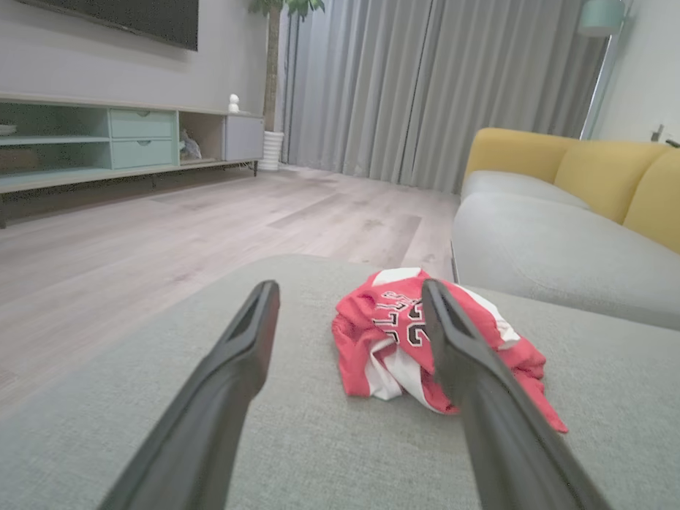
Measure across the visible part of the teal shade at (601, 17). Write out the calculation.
Physical size ~ 29.5 cm
Endpoints: (580, 17), (624, 17)
Apparent size = 624 - 580 = 44 px
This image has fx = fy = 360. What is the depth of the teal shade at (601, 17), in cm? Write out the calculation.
Depth = focal length * physical size / apparent size = 360 * 29.5 / 44 = 241.4 cm
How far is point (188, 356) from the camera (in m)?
0.287
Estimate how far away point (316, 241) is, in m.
1.716
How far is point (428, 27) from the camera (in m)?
3.261
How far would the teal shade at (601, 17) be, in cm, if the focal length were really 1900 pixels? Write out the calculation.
Depth = focal length * physical size / apparent size = 1900 * 29.5 / 44 = 1273.9 cm
